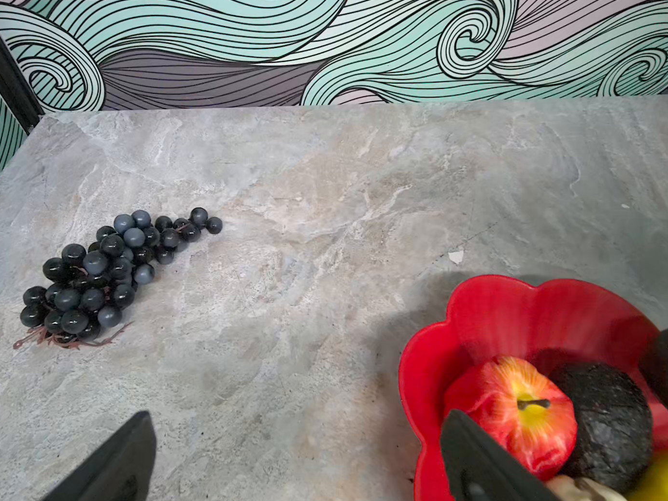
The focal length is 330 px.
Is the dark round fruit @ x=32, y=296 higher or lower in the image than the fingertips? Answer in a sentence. The dark round fruit @ x=32, y=296 is higher in the image.
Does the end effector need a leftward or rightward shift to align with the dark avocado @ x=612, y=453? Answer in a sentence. In the photo, the dark avocado @ x=612, y=453 is found to the right of the gripper.
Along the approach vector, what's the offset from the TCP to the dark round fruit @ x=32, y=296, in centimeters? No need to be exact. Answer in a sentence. Only counting the approach direction, the dark round fruit @ x=32, y=296 is forward of the fingertip plane by 17cm.
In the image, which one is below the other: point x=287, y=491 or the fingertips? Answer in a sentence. In the image, point x=287, y=491 is below the fingertips.
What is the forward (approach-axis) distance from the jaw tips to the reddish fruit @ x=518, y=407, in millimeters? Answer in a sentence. Along the tool axis, the reddish fruit @ x=518, y=407 sits beyond the tool tip by 67mm.
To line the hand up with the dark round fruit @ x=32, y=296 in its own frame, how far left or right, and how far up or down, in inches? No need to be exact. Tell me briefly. Move 9in to the left and 3in down.
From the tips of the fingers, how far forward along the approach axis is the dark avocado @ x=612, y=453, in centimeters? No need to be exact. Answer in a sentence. The gripper's remaining advance to be level with the dark avocado @ x=612, y=453 is 6cm.
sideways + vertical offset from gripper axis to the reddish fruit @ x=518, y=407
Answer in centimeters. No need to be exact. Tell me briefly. Go 13cm to the right and 8cm down.
